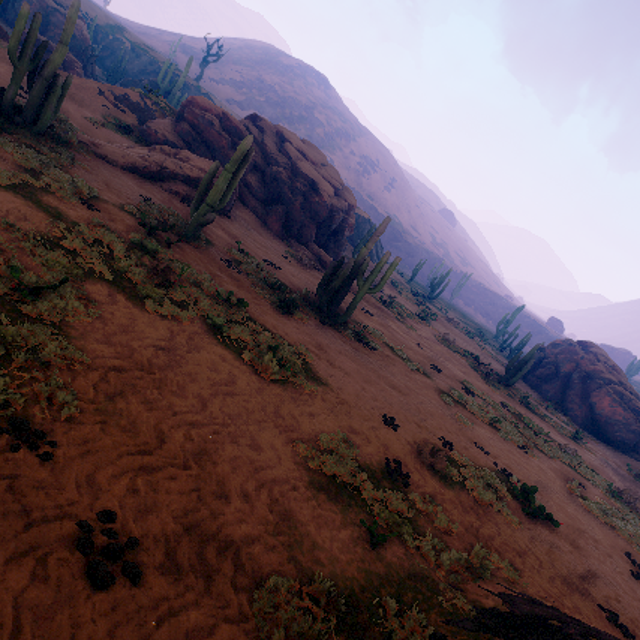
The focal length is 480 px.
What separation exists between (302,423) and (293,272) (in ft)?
40.1

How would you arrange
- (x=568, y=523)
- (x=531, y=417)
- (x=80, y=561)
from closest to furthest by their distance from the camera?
1. (x=80, y=561)
2. (x=568, y=523)
3. (x=531, y=417)

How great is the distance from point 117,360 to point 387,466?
17.5 feet

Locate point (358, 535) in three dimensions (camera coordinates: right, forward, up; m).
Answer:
(0.55, 6.63, -3.09)

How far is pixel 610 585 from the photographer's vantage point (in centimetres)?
1067

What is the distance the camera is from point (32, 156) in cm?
1240

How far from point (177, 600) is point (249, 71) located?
8869 cm

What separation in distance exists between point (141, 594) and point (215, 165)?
1277 centimetres

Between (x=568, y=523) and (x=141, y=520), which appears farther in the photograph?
(x=568, y=523)

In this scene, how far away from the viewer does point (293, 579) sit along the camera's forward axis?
5.11m

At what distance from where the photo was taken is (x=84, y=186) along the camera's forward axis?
12.1 m

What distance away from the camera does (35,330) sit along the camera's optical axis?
6261 mm

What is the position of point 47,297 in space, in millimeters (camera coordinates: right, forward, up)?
(-4134, 7117, 328)

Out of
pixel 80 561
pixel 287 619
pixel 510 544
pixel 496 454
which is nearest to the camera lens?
pixel 80 561

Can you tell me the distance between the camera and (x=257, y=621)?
430 cm

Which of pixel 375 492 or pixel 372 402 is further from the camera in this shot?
pixel 372 402

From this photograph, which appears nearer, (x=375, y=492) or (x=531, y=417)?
(x=375, y=492)

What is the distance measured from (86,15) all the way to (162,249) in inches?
2310

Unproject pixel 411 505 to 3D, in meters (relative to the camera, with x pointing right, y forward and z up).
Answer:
(1.62, 8.37, -3.33)

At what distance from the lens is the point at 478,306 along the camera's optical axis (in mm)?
77394

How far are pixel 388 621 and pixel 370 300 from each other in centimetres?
2141

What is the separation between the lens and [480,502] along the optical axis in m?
10.4

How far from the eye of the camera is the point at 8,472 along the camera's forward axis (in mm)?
4198
